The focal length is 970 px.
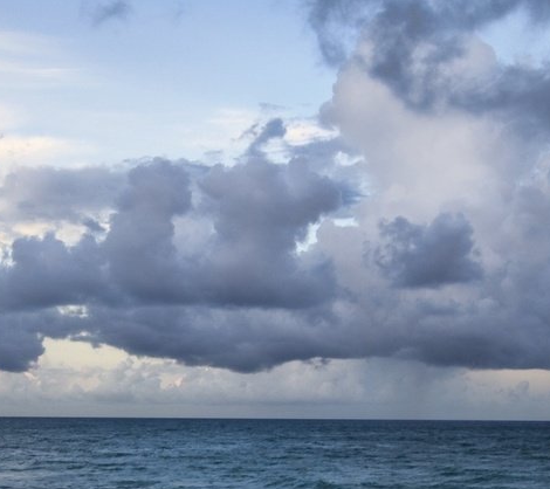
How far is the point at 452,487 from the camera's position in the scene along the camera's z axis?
5305 centimetres

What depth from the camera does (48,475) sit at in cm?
5947

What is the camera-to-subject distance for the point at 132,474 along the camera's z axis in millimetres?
61034

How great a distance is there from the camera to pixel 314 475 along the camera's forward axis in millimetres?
61411

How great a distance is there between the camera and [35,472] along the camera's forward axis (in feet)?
204

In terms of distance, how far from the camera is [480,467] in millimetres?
67363

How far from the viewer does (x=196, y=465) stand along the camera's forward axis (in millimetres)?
70738
